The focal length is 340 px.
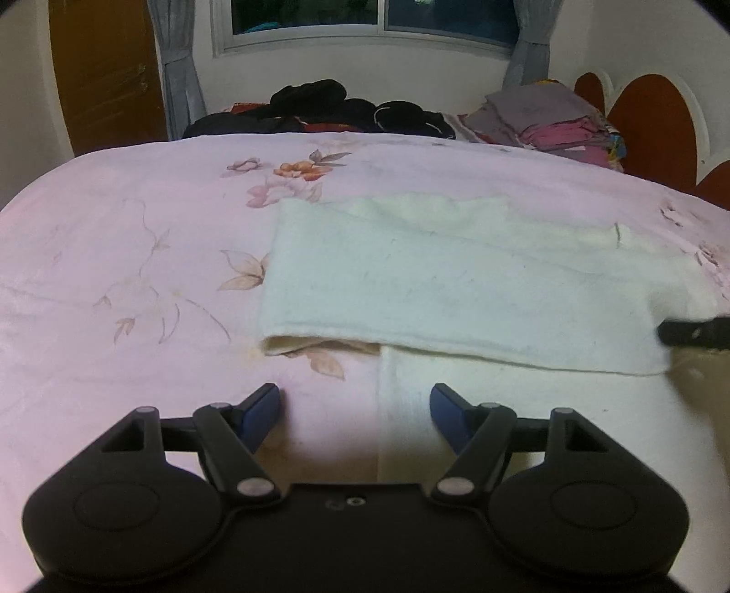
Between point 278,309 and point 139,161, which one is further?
point 139,161

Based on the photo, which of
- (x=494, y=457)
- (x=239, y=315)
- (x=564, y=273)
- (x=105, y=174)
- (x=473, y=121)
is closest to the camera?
(x=494, y=457)

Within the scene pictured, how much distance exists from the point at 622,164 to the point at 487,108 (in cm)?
72.5

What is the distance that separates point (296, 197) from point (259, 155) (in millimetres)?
122

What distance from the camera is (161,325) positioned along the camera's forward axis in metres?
0.18

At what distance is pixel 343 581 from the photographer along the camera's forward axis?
38 mm

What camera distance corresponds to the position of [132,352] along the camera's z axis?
16.8 cm

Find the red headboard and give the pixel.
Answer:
[648,123]

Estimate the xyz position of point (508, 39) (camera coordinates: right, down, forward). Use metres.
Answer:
(0.840, -1.502, 1.295)

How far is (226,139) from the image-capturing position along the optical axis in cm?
40.7

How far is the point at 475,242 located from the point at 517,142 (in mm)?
1250

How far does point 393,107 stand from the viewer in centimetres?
103.4

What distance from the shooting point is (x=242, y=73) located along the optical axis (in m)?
1.41

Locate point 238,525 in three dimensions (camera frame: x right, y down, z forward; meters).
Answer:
(-0.021, 0.038, 0.049)

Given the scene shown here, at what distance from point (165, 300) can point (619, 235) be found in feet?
1.37

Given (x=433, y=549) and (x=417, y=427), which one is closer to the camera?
(x=433, y=549)

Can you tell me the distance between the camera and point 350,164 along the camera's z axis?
13.18 inches

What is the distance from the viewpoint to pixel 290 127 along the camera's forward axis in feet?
3.16
